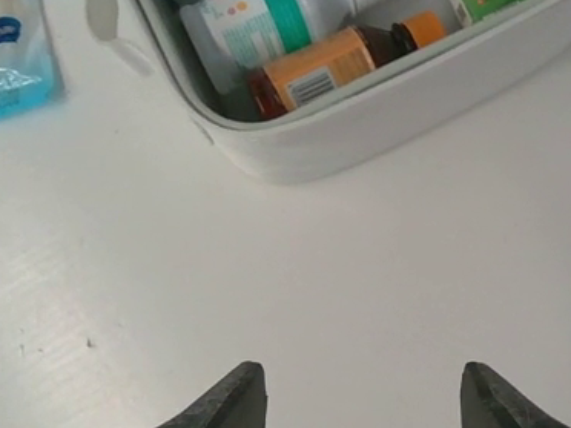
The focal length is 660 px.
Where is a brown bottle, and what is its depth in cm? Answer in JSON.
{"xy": [293, 80], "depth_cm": 31.2}
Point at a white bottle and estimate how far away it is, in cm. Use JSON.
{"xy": [280, 11], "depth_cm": 31.8}
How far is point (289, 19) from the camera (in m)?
0.32
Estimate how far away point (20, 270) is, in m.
0.36
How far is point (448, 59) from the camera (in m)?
0.28
